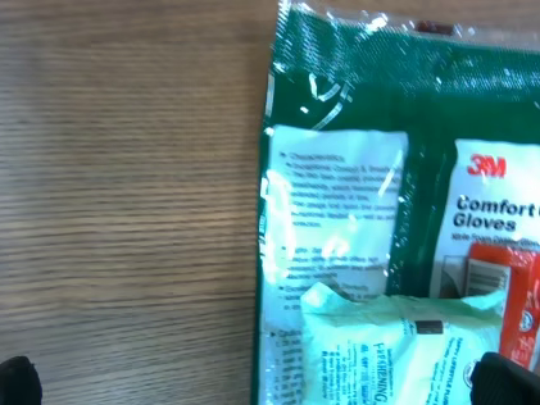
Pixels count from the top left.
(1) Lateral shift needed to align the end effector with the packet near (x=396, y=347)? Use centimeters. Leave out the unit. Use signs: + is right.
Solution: 5.0
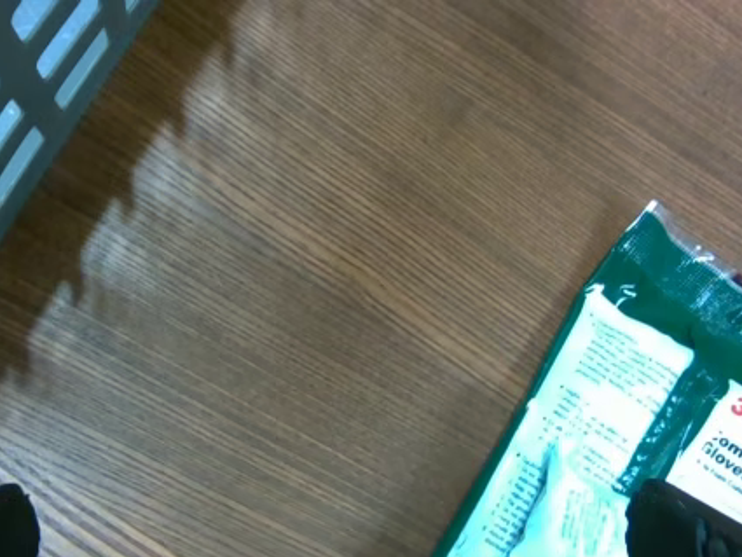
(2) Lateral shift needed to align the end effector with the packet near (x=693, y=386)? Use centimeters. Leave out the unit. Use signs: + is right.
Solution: 15.5
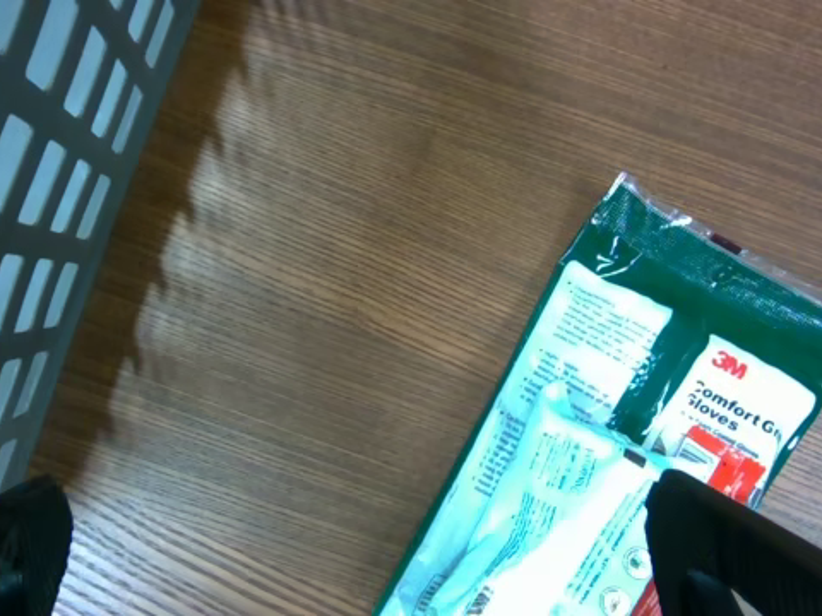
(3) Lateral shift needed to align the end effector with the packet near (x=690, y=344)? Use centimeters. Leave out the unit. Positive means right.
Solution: 15.2
